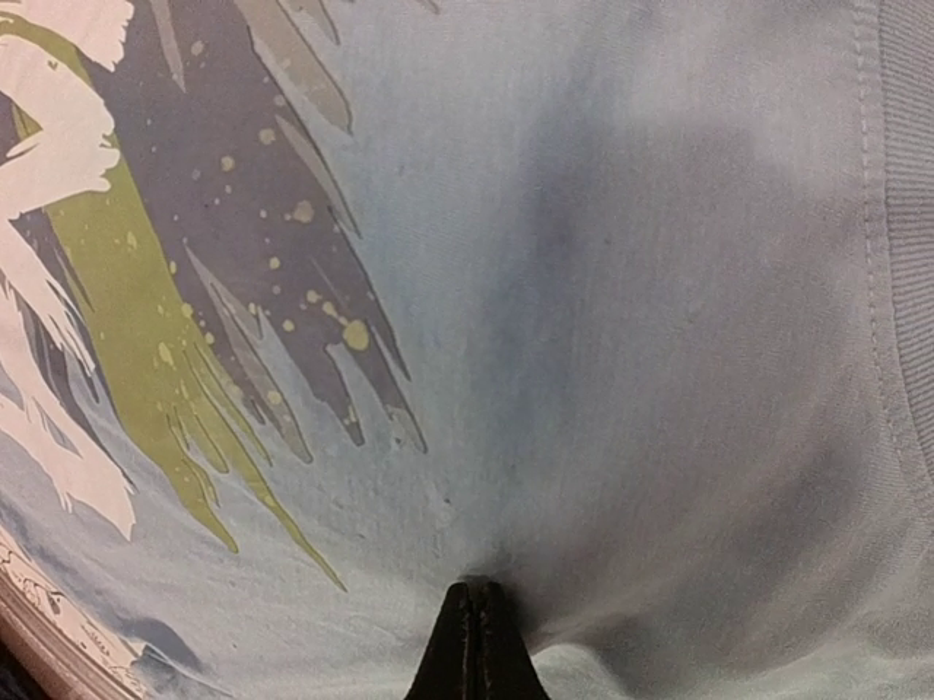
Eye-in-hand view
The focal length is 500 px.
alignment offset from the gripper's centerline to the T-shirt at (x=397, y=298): 13 millimeters to the left; 61 millimeters up
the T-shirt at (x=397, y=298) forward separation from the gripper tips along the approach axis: 12 millimeters
